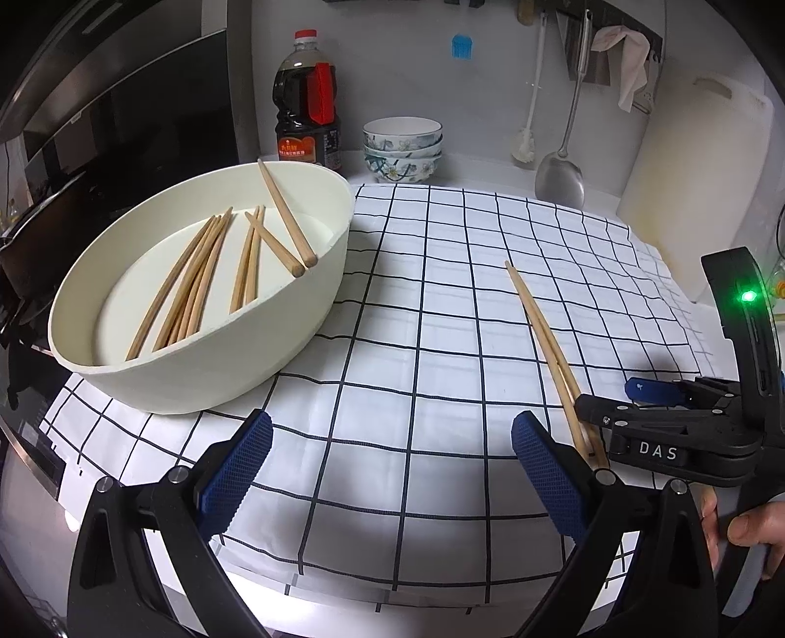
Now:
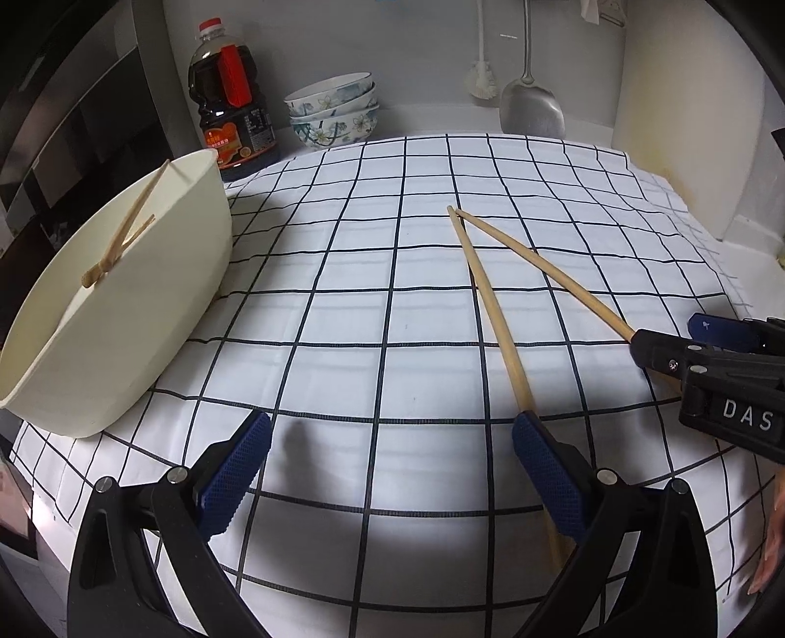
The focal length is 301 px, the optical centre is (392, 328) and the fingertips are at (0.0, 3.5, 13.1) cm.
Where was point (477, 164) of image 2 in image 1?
[519, 224]
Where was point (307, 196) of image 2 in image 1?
[388, 226]
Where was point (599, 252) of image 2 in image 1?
[603, 308]
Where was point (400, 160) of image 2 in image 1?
[461, 210]
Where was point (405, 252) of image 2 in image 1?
[479, 293]
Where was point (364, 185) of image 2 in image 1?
[435, 228]
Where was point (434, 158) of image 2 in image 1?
[487, 214]
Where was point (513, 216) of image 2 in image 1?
[547, 274]
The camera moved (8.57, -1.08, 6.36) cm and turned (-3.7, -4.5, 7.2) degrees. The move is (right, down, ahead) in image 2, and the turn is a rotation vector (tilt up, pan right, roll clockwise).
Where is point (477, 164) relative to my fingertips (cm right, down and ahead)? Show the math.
Match in image 1: (519, 224)
Lens distortion: too large to triangulate
Estimated depth ≈ 26.6 cm
Right of the camera ≈ 8.6 cm
Down from the camera ≈ -16.8 cm
Offset = (right, down, depth) - fingertips = (8.6, -16.8, 26.6) - (0.0, 3.5, 13.1) = (8.6, -20.3, 13.5) cm
Between the fingers? no
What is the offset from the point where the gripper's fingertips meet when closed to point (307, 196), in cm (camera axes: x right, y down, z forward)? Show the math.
Match in image 1: (388, 226)
Lens distortion: too large to triangulate
Estimated depth ≈ 25.9 cm
Right of the camera ≈ -8.1 cm
Down from the camera ≈ -12.6 cm
Offset = (right, down, depth) - fingertips = (-8.1, -12.6, 25.9) - (0.0, 3.5, 13.1) = (-8.1, -16.1, 12.8) cm
Between the fingers? no
